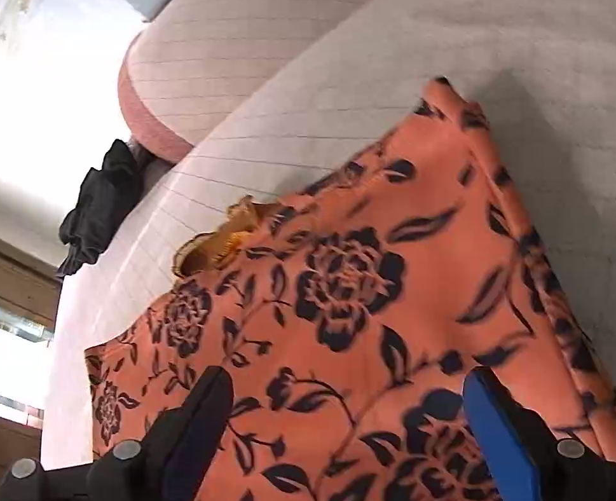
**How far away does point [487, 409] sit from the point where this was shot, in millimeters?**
87 mm.

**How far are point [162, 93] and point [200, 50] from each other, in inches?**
4.2 in.

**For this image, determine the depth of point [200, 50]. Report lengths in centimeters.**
57.1 cm.

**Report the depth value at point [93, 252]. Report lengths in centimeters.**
73.5 cm.

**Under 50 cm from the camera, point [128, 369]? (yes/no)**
Yes.

